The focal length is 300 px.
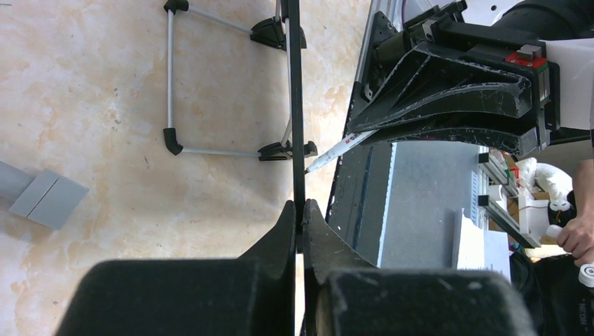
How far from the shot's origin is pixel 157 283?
3.2 centimetres

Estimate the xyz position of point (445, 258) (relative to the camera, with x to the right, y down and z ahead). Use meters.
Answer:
(0.294, 0.186, 0.619)

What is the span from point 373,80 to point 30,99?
447 millimetres

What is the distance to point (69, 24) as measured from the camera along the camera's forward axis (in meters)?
0.24

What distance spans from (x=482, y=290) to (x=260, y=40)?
1.254 feet

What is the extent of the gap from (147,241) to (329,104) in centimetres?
30.1

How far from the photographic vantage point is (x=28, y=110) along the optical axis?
0.22 meters

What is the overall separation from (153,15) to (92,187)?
0.17 metres

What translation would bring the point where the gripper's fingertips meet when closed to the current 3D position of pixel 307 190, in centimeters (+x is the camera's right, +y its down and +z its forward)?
(0.7, 0.9, 24.4)

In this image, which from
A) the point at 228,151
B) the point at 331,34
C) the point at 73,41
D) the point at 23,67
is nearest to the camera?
the point at 23,67

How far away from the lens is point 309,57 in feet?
1.42

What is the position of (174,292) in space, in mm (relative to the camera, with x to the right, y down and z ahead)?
(-13, 13, 32)

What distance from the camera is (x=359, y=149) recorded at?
476mm

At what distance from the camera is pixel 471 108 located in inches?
7.41

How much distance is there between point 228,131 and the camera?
32.6 cm

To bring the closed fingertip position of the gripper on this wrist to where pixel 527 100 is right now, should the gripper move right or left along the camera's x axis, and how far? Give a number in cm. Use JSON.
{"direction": "right", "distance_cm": 12.4}

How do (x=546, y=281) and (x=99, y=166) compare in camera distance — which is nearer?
(x=99, y=166)

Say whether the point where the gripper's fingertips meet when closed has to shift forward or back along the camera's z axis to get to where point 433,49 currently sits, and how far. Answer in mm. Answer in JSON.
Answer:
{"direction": "forward", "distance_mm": 69}

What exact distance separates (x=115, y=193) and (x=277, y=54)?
24.9 cm

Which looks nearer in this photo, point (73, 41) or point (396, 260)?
point (73, 41)

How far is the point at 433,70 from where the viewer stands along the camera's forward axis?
8.57 inches

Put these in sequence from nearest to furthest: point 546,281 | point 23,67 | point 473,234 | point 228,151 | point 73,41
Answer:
point 23,67, point 73,41, point 228,151, point 473,234, point 546,281

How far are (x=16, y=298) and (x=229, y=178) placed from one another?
18.2cm

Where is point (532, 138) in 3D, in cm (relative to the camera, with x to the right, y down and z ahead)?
(14.1, -1.8, 18.4)

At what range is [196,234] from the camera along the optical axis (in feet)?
0.94

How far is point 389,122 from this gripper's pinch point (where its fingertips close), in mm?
116

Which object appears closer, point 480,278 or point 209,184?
point 480,278
